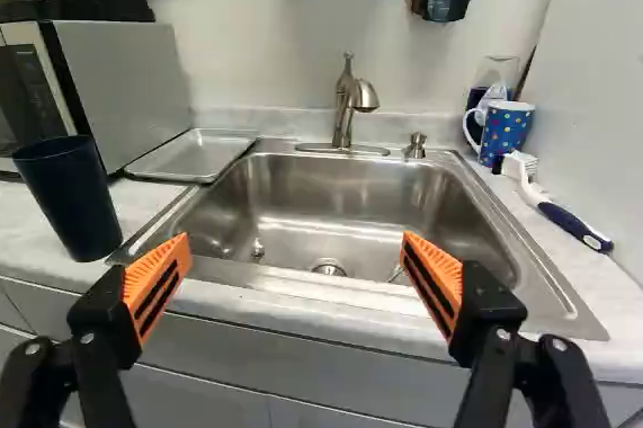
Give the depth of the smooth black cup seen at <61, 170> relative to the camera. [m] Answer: About 0.327 meters.
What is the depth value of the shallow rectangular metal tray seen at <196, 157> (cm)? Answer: Around 72.8 centimeters.
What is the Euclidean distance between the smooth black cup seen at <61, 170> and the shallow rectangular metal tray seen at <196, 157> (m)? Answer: The distance is about 0.405 meters.
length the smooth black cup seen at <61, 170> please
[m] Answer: Best guess, 0.180 meters.
